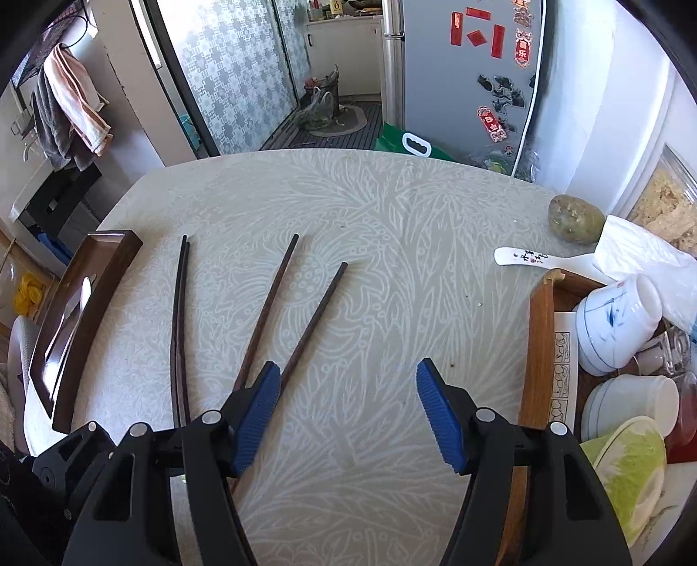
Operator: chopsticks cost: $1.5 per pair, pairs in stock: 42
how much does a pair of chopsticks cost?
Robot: $1.5 per pair
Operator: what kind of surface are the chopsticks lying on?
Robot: they're on a table with a pale grey, leafy-patterned covering.
Operator: Along the camera's depth axis, how much farther is the table @ 348,208 than the white spoon @ 540,259 (cm)? Roughly is fine. Return JSON.
Robot: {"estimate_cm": 6}
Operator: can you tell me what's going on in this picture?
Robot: a robot's black grippers with blue pads reach over a table holding dark chopsticks, a small tray of cutlery and a wooden box of cups, with a fridge and kitchen behind.
Operator: distance from camera to the spot at 328,223 (cm)? Roughly is fine. Return JSON.
Robot: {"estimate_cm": 24}
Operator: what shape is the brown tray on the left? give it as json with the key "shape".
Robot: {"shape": "rectangular"}
